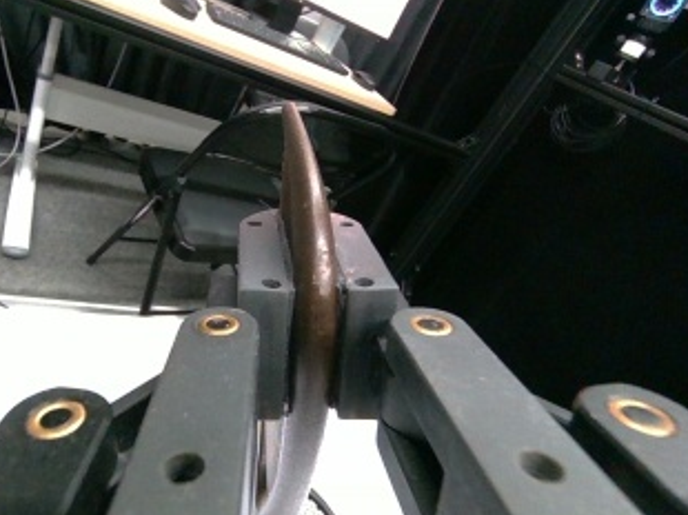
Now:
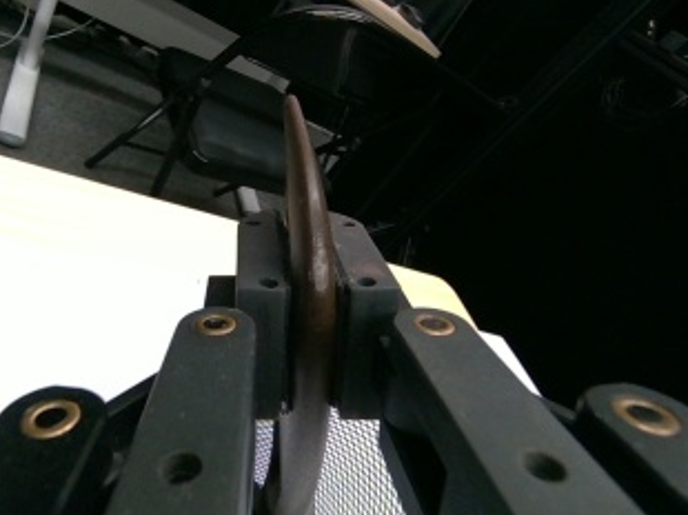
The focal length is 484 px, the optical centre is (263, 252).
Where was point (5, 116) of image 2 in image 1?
[8, 230]
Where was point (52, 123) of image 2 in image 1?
[52, 228]
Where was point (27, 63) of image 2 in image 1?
[24, 177]
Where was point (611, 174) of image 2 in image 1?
[575, 194]
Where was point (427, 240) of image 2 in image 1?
[420, 280]
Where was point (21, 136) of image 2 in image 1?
[25, 247]
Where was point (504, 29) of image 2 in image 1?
[448, 81]
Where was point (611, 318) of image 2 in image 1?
[605, 331]
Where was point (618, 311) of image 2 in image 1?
[610, 324]
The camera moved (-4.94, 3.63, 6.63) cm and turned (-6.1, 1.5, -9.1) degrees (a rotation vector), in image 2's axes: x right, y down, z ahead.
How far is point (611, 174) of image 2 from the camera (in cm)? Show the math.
Match in image 1: (575, 194)
Lens distortion: small
Corrected for the turn = (575, 194) rotated by (6.1, -1.5, 9.1) degrees = (571, 192)
Shift in x = 571 - 611 = -40 px
Pixels from centre = 571 - 263 = 308 px
Depth = (focal length · move right - pixels from centre · move ahead) / shift = (484 · (-4.94) - 308 · 6.63) / (-40) = (-2390.96 - 2042.04) / (-40) = -4433 / (-40) = 110.8 cm
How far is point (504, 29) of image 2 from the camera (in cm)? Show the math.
Match in image 1: (448, 81)
Lens distortion: small
Corrected for the turn = (448, 81) rotated by (6.1, -1.5, 9.1) degrees = (470, 55)
Shift in x = 470 - 504 = -34 px
Pixels from centre = 470 - 263 = 207 px
Depth = (focal length · move right - pixels from centre · move ahead) / shift = (484 · (-4.94) - 207 · 6.63) / (-34) = (-2390.96 - 1372.41) / (-34) = -3763.37 / (-34) = 110.7 cm
